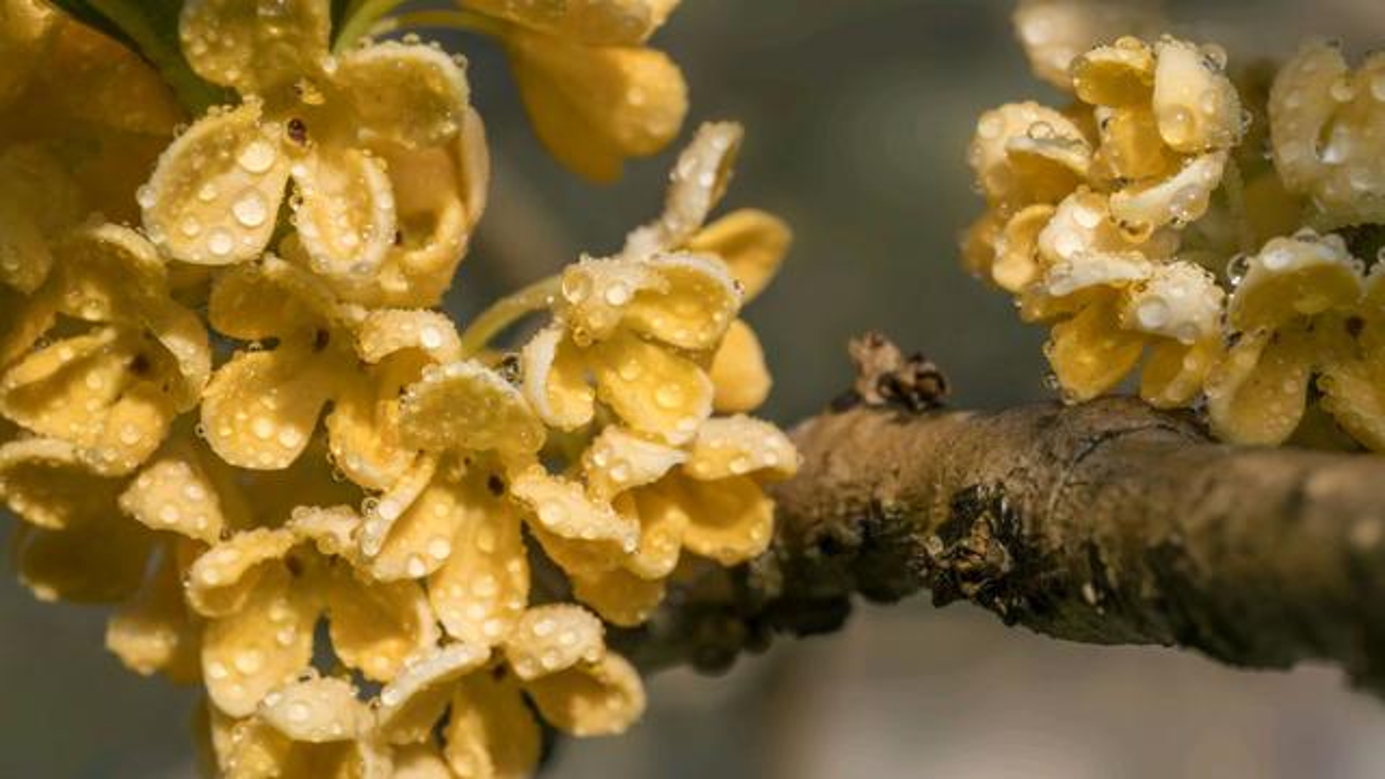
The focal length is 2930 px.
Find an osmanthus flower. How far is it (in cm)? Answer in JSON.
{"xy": [648, 314], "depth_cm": 8.9}
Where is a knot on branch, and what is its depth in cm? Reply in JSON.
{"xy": [979, 555], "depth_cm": 8.4}
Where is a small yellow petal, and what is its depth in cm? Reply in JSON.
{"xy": [431, 217], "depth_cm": 9.0}
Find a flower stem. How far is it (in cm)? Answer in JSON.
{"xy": [442, 22], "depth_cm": 9.3}
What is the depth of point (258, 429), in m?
0.088
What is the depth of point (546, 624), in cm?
9.0
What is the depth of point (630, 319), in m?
0.089
